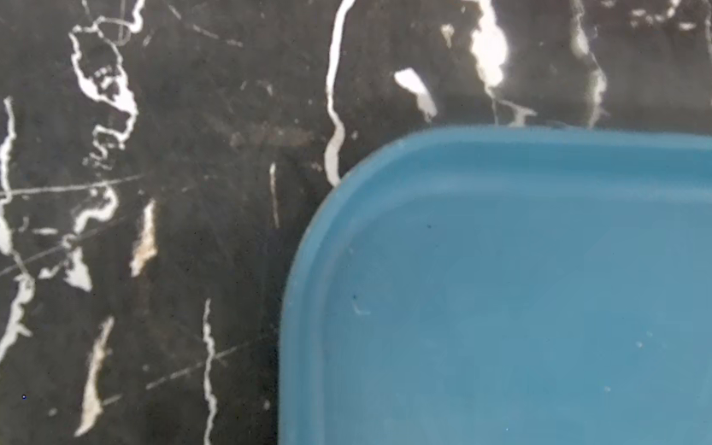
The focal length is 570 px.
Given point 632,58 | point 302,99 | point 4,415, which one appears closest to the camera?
point 4,415

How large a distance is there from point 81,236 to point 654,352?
0.362 ft

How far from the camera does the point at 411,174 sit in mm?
109

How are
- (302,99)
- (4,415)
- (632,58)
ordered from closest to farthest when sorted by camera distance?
(4,415) → (302,99) → (632,58)

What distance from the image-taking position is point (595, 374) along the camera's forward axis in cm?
11.5

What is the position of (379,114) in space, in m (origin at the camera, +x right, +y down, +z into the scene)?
(0.004, -0.020, 0.116)

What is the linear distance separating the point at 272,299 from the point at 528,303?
4.9 centimetres

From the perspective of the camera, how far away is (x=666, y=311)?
12.2cm

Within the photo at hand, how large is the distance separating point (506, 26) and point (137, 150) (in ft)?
0.266

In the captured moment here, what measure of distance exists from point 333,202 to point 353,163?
13 millimetres

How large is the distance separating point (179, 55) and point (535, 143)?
0.069m

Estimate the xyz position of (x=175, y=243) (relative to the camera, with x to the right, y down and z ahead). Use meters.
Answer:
(-0.033, 0.003, 0.101)

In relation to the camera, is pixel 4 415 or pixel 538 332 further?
pixel 538 332

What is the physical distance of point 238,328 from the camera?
0.103 meters

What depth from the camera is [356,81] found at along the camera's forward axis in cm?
11.5

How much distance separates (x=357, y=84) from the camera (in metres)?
0.115

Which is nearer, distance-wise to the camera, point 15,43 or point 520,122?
point 15,43

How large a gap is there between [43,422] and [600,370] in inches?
3.99

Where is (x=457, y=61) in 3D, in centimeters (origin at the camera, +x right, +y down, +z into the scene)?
(2.1, -3.2, 12.2)

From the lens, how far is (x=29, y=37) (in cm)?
9.6

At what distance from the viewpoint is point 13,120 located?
9.4 centimetres

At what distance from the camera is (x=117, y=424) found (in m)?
0.095

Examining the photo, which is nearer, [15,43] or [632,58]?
[15,43]
